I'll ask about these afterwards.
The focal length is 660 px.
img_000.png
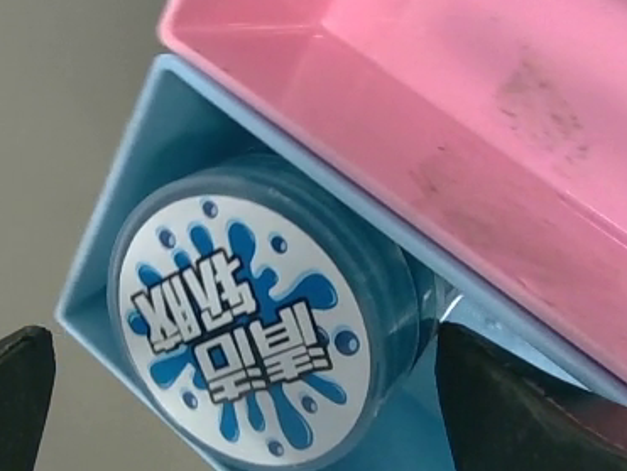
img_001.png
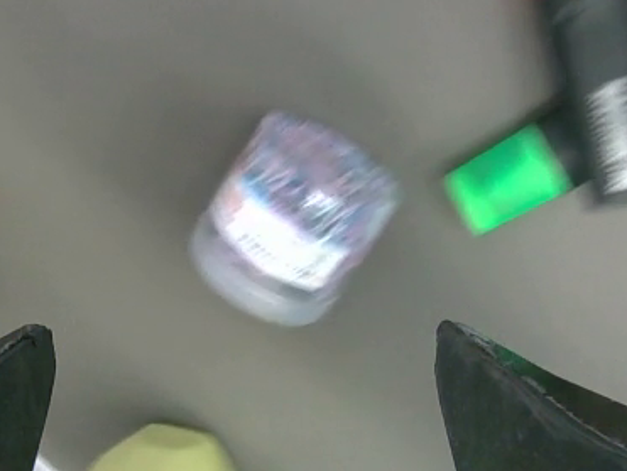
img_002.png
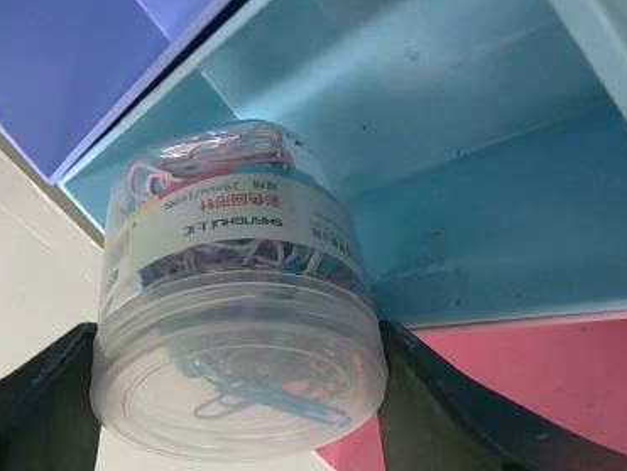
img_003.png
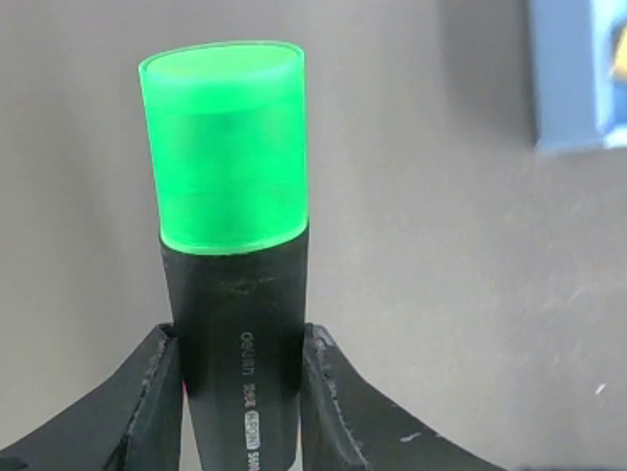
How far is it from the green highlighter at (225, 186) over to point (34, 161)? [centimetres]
Roughly 21.3 centimeters.
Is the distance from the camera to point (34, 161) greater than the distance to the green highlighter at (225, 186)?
Yes
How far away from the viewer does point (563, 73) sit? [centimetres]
About 26.3 centimeters from the camera.
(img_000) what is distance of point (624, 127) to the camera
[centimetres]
15.8 centimeters or so.
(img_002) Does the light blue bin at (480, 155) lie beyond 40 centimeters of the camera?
No
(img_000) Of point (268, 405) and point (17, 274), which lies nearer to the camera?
Should be point (268, 405).
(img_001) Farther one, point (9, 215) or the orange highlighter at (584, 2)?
Point (9, 215), it's more distant.
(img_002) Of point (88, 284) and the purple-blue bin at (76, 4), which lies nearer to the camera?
The purple-blue bin at (76, 4).
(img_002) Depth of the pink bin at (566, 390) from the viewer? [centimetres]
20.6 centimeters.
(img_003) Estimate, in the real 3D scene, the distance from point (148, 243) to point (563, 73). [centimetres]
Best guess: 18.4 centimeters.
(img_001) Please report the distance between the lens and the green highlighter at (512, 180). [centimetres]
Its depth is about 24.0 centimeters.
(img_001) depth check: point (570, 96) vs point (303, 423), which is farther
Probably point (303, 423).
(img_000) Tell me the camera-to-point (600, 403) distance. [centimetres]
It's about 10.0 centimeters away.
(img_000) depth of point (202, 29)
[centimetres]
Approximately 12.7 centimeters.
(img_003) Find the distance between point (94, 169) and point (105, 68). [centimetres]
Just about 4.5 centimeters.
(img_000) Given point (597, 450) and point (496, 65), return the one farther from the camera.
Farther: point (496, 65)
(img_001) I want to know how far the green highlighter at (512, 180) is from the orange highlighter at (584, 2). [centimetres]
Just about 6.0 centimeters.
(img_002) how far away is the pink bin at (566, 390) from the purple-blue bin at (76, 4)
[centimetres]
About 19.6 centimeters apart.
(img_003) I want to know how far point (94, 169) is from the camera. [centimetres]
About 29.0 centimeters from the camera.
